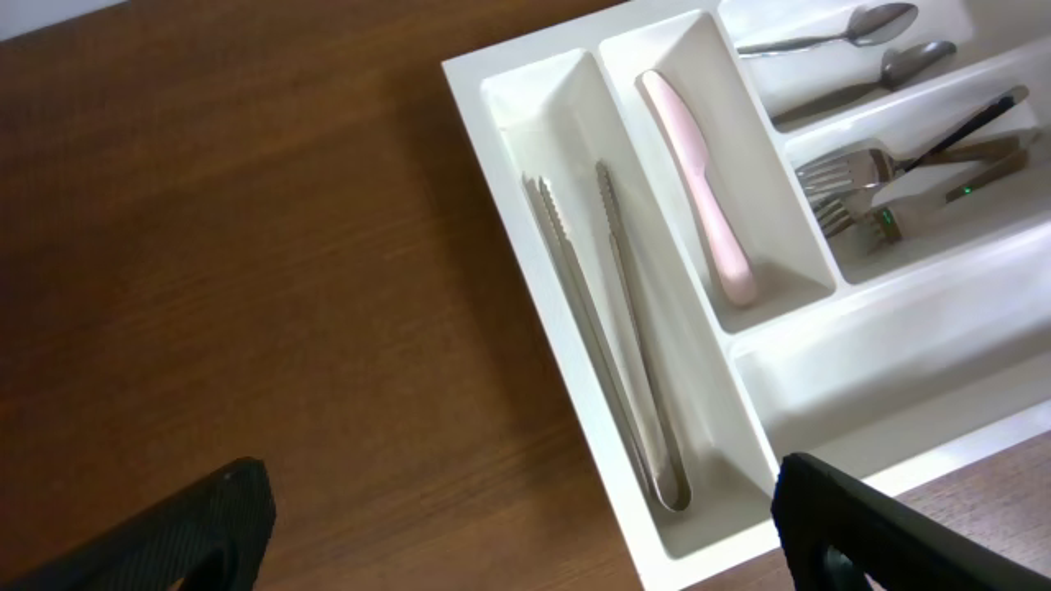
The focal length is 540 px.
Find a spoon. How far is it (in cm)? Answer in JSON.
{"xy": [877, 33], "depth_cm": 38.4}
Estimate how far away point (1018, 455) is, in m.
0.351
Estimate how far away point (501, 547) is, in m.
0.334
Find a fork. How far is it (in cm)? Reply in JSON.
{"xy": [862, 169], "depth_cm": 36.4}
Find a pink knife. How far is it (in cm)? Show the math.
Location: (680, 130)
Edges: (656, 71), (748, 303)
Apparent size = √((748 - 656)² + (303 - 71)²) = 250 px
Actual size ≈ 17.3 cm
Depth = focal length · actual size / apparent size = 540 · 17.3 / 250 = 37.4 cm
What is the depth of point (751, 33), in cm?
38.4
